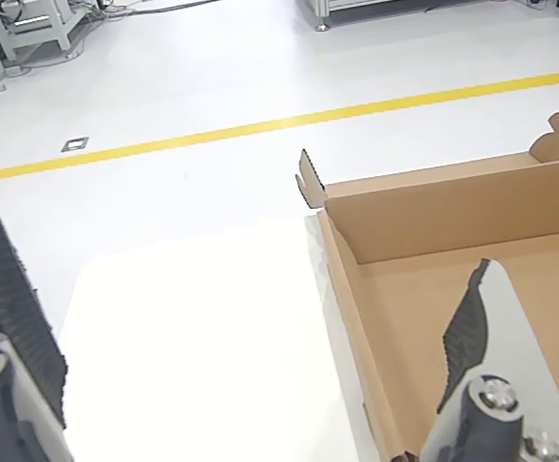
Query: Please identify which of the spot at pixel [519, 243] and the spot at pixel [281, 78] is nearest the camera.
Result: The spot at pixel [519, 243]
Query: Quick one: depth of the spot at pixel [350, 59]?
Result: Roughly 2.52 metres
Query: How far is the spot at pixel [360, 423] from where the picture was taken?
Result: Roughly 0.31 metres
Query: Say the depth of the spot at pixel [248, 78].
Result: Roughly 2.51 metres
Query: At what distance from the camera does the spot at pixel [213, 399] appear?
Result: Roughly 0.33 metres
Query: What is the depth value of the spot at pixel [370, 152]?
Result: Roughly 1.84 metres
